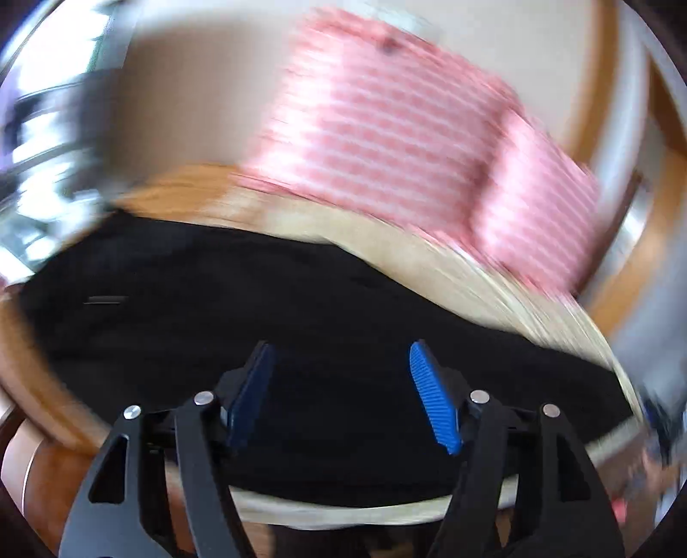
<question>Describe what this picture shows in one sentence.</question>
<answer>A gripper with blue-padded fingers faces a black garment, apparently a pair of pants, spread out on a light cloth-covered surface with pink and white checked pillows behind it.</answer>
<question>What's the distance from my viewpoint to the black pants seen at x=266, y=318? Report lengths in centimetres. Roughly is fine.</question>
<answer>22 cm</answer>
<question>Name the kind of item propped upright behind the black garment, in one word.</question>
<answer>Pillows</answer>
